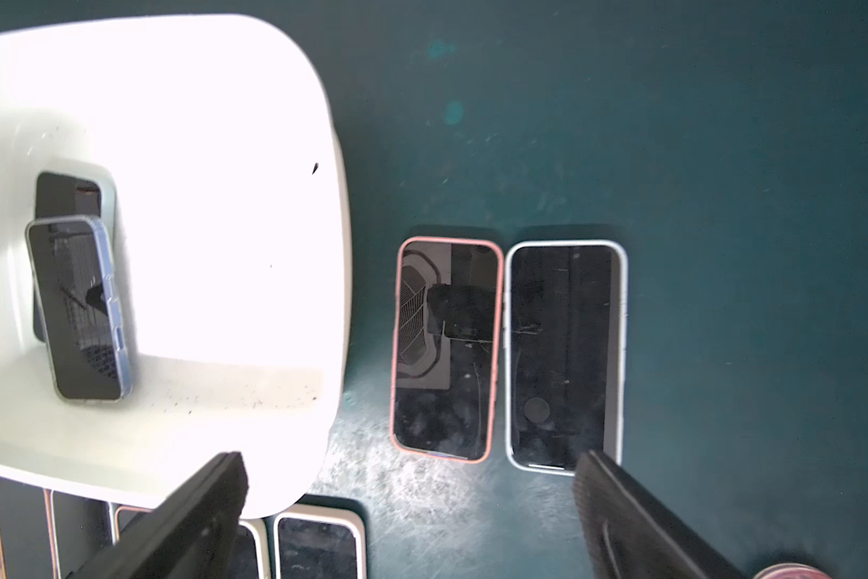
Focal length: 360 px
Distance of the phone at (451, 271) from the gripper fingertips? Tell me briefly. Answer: About 175 mm from the phone at (451, 271).
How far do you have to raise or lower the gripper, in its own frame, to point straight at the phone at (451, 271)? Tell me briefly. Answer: It's 26 mm down in the gripper's frame.
